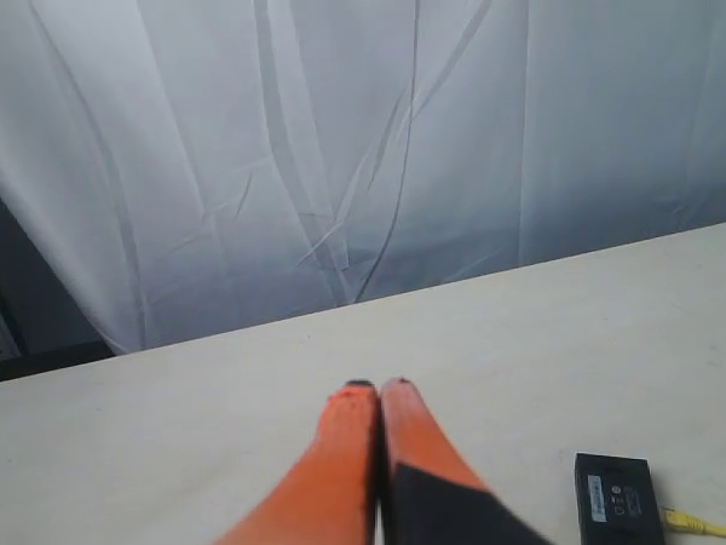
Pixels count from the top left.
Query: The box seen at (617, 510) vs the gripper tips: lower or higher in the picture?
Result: Lower
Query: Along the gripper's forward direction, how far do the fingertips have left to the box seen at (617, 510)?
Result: Approximately 24.3cm
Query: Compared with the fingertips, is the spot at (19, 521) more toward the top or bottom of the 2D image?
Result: Bottom
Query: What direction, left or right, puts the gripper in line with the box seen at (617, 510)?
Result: Right
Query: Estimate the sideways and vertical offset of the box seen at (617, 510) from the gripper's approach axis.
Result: 17.4cm to the right / 24.6cm down
